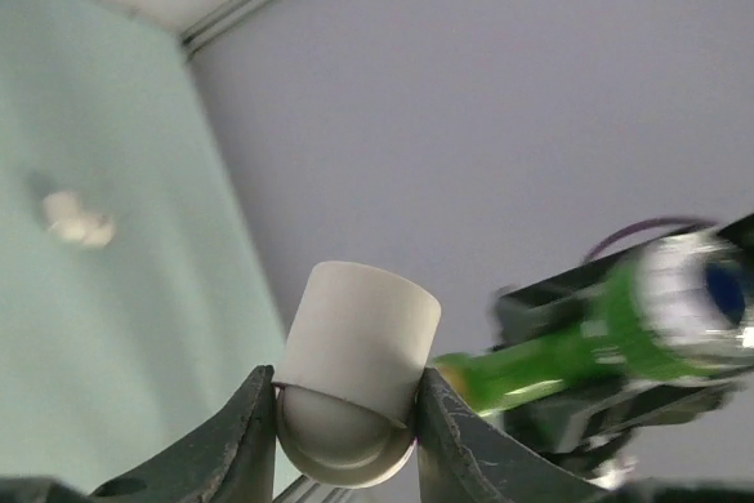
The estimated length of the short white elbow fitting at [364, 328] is 5.3 centimetres.
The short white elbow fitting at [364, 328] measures 3.2 centimetres across.
